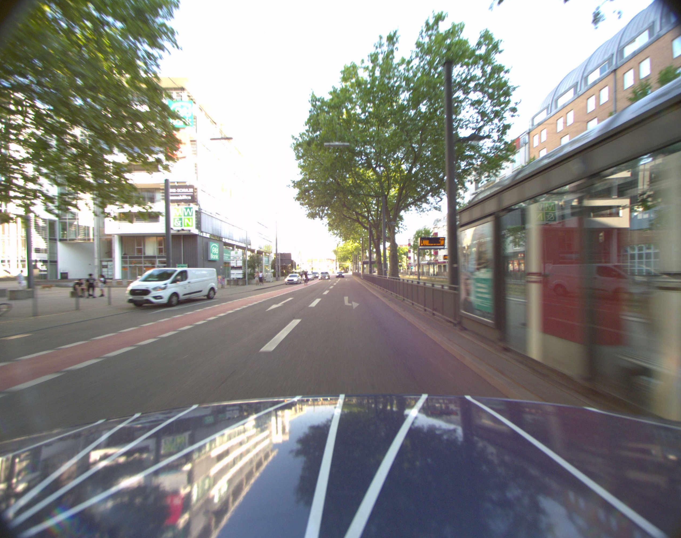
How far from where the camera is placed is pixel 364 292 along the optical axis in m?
17.9

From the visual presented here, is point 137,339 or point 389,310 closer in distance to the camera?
point 137,339

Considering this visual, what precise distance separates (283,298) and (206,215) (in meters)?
25.1

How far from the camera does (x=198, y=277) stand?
14.3 meters

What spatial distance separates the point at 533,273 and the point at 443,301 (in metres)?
3.18

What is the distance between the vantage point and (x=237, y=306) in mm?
12488

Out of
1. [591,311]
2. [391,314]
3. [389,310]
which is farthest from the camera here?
[389,310]

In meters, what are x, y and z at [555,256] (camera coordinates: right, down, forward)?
(2.80, -0.16, 3.17)

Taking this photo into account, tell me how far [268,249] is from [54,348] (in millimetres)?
58067

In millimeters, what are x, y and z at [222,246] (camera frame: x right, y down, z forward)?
(-18811, -3497, 39090)

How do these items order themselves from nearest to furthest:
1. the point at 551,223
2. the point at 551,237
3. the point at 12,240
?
the point at 551,237, the point at 551,223, the point at 12,240

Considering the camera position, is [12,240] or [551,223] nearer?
[551,223]

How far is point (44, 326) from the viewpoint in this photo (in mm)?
8656

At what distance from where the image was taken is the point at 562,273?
10.2 feet

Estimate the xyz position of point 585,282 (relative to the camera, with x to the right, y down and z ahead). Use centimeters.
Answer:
(251, 14, 249)

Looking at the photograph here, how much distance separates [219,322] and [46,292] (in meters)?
22.5

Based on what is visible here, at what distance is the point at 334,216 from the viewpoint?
1097 inches

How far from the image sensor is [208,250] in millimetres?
34849

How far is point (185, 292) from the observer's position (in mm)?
13111

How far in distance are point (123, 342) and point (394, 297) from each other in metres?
10.5

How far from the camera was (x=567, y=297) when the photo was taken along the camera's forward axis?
118 inches

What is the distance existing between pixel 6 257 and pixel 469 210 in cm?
5962

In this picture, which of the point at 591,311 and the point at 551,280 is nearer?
the point at 591,311
